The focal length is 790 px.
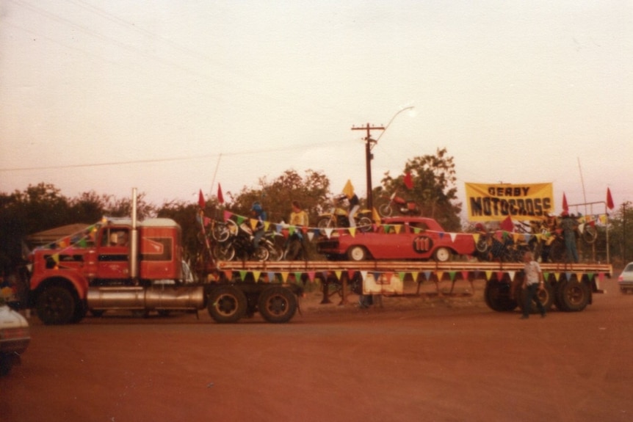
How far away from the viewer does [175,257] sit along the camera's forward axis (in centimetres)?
2091

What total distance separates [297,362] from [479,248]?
1342 cm

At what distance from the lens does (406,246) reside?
78.4 feet

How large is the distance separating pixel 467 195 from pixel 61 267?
12.5 m

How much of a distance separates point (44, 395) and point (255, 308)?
511 inches

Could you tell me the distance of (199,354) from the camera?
13578mm

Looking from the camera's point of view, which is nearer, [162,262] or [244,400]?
[244,400]

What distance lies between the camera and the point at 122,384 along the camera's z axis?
10.3 metres

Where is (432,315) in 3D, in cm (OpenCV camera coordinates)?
(379, 340, 2564)

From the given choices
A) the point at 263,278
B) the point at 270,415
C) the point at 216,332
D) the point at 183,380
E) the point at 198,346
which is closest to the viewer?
the point at 270,415

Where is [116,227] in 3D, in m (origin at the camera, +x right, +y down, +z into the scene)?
(-5.27, 0.43, 20.70)

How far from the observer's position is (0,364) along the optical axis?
10.8 metres

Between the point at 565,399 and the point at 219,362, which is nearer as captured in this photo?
the point at 565,399

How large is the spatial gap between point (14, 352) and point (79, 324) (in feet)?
33.5

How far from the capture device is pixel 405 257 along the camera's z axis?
2398cm

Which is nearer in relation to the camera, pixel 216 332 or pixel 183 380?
pixel 183 380

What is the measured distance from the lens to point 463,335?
56.8 ft

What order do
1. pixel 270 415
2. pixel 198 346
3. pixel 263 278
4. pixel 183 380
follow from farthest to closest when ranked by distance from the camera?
1. pixel 263 278
2. pixel 198 346
3. pixel 183 380
4. pixel 270 415

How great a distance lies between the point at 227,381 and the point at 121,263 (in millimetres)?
10733

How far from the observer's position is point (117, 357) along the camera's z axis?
1302 centimetres

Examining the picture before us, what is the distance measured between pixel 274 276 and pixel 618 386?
12.1 meters

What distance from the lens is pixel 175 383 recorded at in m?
10.5

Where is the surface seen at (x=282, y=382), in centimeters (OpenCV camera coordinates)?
(-46, 233, 1070)
